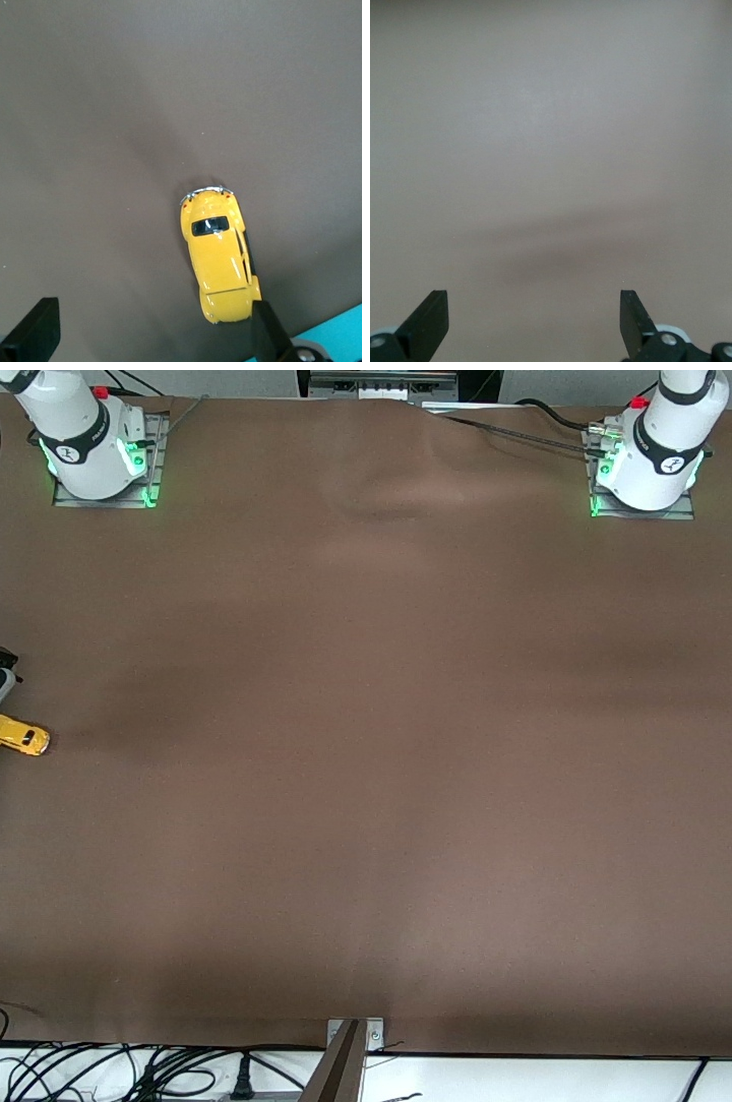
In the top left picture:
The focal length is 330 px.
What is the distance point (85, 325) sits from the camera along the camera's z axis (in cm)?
28.8

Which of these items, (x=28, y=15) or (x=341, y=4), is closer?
(x=341, y=4)

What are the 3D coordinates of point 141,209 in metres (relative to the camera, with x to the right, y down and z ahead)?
(-0.031, 0.023, 0.263)

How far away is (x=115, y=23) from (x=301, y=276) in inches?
9.39

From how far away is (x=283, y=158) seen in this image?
0.798ft

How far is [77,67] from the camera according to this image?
0.250 meters

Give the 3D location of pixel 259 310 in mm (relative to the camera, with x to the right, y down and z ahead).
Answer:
(32, 53, 133)

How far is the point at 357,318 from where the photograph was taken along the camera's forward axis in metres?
0.237

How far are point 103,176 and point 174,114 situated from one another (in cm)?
7.5

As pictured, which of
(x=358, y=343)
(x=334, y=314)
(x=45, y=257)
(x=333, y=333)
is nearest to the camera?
(x=358, y=343)

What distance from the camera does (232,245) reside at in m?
0.229

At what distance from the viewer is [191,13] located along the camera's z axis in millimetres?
234

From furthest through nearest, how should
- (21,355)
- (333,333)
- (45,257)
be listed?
1. (45,257)
2. (333,333)
3. (21,355)

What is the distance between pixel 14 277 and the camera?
288 mm

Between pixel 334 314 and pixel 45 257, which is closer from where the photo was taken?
pixel 334 314

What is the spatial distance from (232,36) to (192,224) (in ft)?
0.447

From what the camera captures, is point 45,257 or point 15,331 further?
point 45,257

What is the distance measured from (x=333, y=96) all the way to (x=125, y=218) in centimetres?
18.0

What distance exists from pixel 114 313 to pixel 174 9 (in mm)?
247

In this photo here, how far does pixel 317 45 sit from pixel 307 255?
15.4cm

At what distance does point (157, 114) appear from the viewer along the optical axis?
0.816 ft

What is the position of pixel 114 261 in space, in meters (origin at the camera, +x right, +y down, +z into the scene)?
(-0.056, 0.068, 0.274)

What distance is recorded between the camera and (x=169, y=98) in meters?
0.246
